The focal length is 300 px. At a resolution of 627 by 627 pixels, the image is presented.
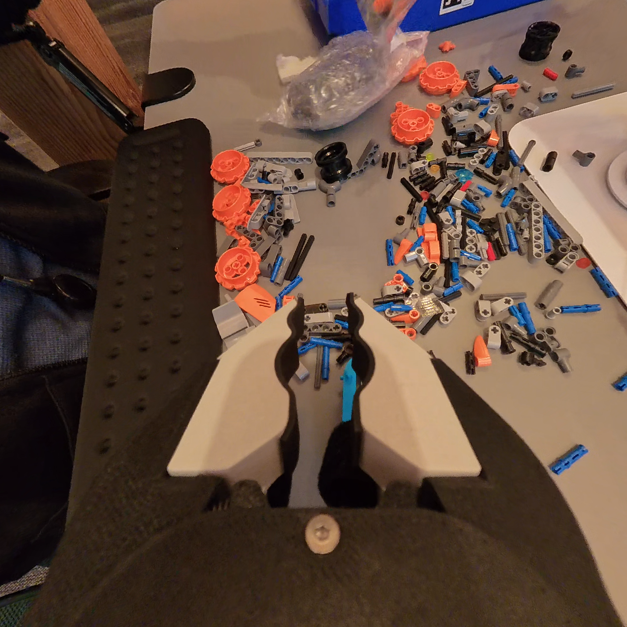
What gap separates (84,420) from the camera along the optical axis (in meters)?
0.204

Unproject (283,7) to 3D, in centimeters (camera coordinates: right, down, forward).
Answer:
(-4.1, -43.9, 45.5)

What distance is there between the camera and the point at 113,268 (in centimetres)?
25.9

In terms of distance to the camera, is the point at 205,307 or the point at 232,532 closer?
the point at 232,532

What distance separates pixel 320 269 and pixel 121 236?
0.180 metres

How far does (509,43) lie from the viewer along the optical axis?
1.123 feet

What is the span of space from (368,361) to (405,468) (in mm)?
39

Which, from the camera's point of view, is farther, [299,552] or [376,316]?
[376,316]

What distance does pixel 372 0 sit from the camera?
0.202 m

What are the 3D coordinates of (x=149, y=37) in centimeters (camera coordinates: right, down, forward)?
(-106.8, -180.3, 210.5)

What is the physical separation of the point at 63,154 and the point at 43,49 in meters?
0.251

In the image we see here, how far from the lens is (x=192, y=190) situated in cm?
28.9

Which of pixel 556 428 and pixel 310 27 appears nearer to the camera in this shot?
pixel 556 428

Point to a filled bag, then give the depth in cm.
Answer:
(340,86), 30.3 cm

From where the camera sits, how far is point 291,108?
0.317 meters

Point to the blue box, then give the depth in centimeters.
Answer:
(500, 2), 35.9 centimeters

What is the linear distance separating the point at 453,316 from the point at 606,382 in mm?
100

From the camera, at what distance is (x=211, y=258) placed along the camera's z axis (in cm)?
26.3

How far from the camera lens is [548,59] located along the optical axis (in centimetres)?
32.1
